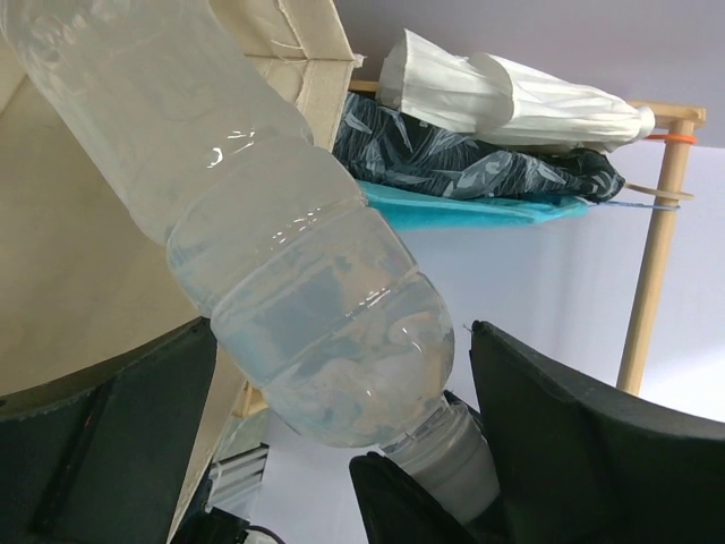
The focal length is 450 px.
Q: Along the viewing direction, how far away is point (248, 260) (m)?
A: Point (248, 260) sits about 0.117 m away.
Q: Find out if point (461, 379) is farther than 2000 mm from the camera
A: No
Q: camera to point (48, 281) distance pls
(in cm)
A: The camera is 27.3 cm from point (48, 281).
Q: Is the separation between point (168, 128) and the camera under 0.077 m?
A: No
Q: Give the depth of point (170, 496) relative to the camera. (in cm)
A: Depth: 11.3 cm.
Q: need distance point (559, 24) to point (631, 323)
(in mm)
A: It comes to 415 mm.
